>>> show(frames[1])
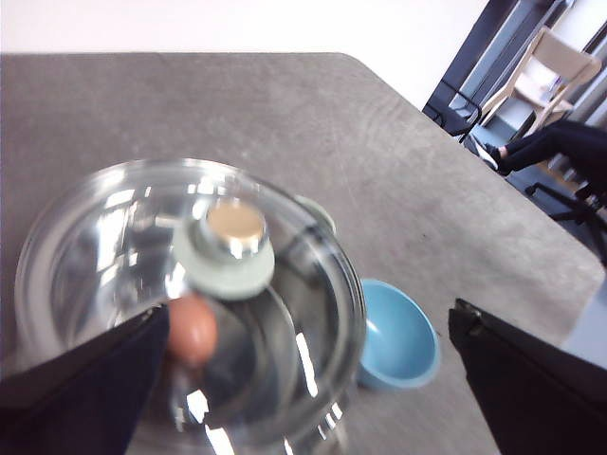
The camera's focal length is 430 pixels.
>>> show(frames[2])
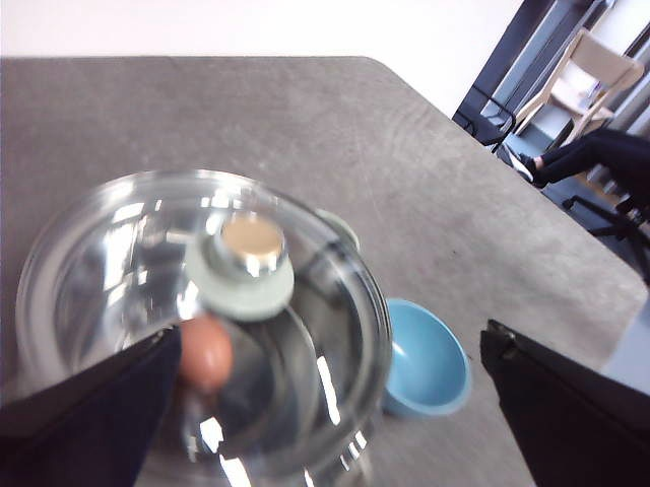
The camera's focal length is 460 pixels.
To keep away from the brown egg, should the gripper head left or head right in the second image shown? Right
